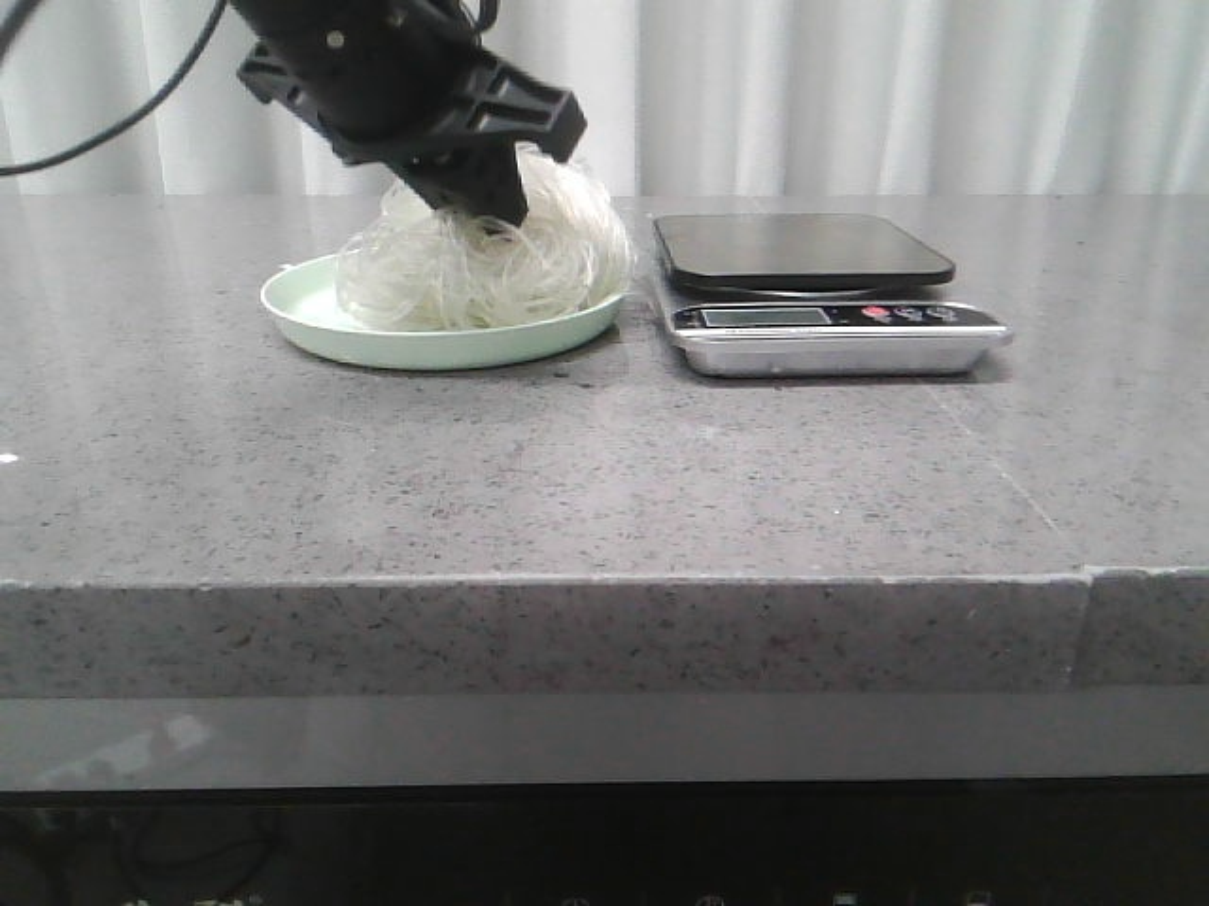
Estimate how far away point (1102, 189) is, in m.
0.900
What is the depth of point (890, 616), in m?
0.264
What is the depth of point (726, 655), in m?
0.268
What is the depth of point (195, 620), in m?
0.262
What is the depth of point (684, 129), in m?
0.902
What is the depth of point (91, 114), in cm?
85.6
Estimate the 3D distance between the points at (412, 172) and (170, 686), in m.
0.207
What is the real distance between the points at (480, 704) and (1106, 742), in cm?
20.6
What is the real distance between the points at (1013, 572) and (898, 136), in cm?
66.6
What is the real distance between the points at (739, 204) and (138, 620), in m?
0.692
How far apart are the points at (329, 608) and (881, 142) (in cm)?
74.9
